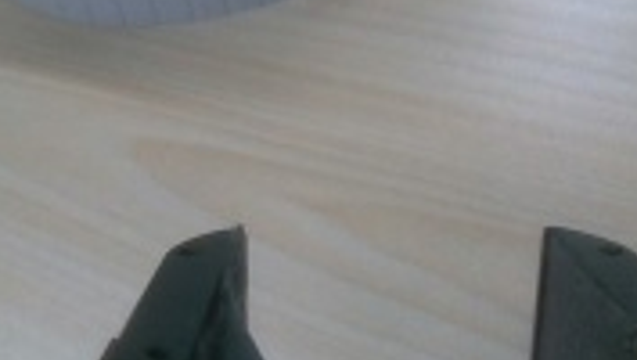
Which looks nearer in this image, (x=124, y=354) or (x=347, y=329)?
(x=124, y=354)

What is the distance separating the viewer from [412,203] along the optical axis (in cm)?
17.1

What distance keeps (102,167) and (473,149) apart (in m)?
0.089

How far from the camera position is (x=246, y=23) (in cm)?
21.9

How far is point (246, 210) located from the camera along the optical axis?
0.577 feet

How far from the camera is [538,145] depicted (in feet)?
0.580

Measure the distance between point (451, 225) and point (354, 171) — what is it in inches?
1.06

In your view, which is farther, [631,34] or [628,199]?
[631,34]

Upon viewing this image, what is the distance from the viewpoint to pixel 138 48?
21.8 cm

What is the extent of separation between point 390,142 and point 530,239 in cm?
4.1

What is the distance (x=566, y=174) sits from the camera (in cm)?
17.0

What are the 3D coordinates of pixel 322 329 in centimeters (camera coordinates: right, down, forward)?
(0.1, 3.0, 15.3)

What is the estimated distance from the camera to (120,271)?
0.170 metres

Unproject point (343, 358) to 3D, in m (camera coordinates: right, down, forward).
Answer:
(0.005, 0.034, 0.148)

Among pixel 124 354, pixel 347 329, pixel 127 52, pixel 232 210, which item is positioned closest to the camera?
pixel 124 354

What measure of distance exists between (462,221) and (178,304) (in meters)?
0.094

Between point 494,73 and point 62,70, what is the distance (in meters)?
0.116

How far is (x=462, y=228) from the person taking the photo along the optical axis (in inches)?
6.50

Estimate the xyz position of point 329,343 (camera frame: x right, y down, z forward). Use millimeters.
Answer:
(2, 32, 151)

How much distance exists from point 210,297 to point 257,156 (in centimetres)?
10.1

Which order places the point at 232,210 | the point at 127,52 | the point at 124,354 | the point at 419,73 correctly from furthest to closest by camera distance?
the point at 127,52, the point at 419,73, the point at 232,210, the point at 124,354

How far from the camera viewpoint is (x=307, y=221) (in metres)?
0.172
